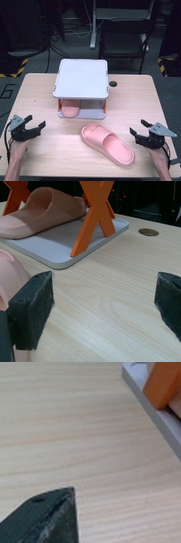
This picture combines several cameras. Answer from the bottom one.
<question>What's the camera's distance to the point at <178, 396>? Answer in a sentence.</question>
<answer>The camera is separated from the point at <178, 396> by 0.283 metres.</answer>
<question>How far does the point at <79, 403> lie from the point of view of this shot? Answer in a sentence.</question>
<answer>The depth of the point at <79, 403> is 0.346 metres.</answer>
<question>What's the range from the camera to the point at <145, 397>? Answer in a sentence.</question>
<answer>The camera sees the point at <145, 397> at a depth of 0.333 metres.</answer>
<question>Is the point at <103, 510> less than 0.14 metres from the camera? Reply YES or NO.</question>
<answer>NO</answer>
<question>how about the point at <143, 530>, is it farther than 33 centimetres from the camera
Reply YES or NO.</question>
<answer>NO</answer>
